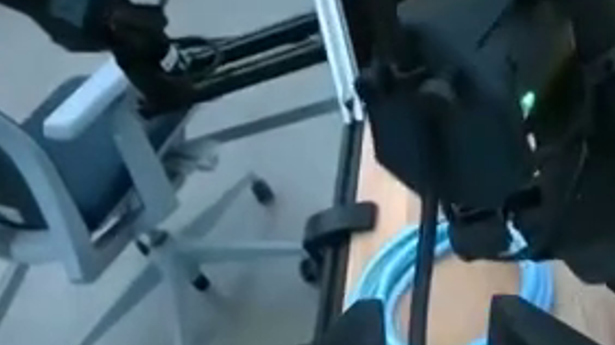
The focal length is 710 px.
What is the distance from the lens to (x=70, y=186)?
1298mm

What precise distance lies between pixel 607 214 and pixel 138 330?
1700 mm

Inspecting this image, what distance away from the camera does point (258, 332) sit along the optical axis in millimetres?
1631

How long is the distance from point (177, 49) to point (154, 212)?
60.2cm

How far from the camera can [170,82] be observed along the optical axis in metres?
0.788

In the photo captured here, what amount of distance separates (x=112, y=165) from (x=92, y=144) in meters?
0.058

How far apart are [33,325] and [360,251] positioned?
1.767 meters

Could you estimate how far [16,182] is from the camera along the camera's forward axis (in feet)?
4.296

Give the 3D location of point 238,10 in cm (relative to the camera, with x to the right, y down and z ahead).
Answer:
(-27.2, -65.7, 293.7)

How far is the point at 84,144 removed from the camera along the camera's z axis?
1287 millimetres

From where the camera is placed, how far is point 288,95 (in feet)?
7.436

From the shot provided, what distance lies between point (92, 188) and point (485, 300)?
1.023 m

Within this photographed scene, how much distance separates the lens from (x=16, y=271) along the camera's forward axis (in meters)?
2.275

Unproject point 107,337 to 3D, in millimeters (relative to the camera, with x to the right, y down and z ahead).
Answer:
(-510, 427, 1849)

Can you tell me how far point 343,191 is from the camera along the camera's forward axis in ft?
1.900

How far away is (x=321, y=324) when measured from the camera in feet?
1.611

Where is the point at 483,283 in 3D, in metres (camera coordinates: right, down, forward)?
(0.115, 0.072, 0.450)
